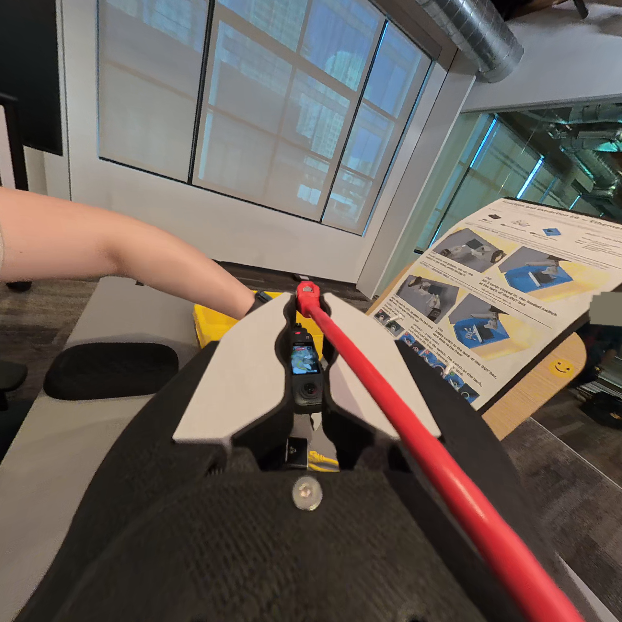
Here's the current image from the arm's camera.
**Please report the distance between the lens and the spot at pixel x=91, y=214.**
0.313 m

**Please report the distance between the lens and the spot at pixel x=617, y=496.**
1.737 m

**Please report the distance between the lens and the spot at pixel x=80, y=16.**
1.796 m

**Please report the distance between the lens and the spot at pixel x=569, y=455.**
1.960 m

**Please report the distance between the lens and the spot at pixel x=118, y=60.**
2.013 m

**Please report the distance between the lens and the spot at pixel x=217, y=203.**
2.732 m

